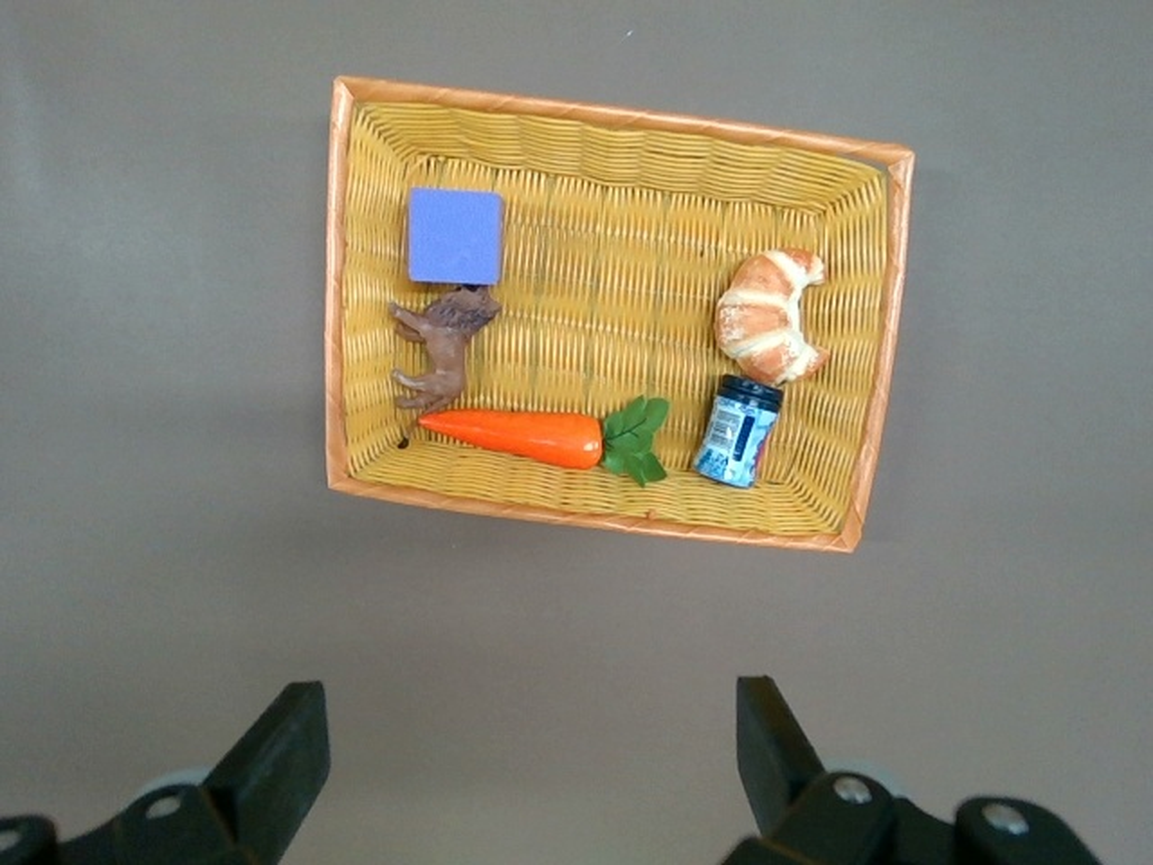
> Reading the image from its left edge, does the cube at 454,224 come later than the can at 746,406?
No
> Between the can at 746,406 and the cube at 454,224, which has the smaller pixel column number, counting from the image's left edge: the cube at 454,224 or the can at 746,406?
The cube
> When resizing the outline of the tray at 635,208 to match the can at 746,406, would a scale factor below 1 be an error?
No
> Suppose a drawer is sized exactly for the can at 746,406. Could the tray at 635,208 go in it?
No
